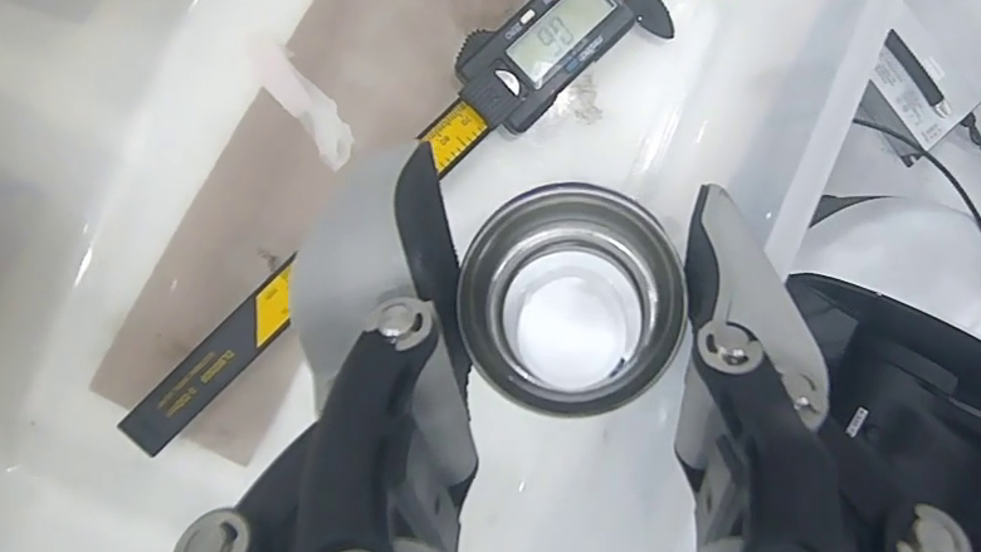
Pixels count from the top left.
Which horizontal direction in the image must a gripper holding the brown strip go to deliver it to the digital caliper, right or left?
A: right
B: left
A
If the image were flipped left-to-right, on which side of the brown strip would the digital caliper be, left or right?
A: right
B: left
B
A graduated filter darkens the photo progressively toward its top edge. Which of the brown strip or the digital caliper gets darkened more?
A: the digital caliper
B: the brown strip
A
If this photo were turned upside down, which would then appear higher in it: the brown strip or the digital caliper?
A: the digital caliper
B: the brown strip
B
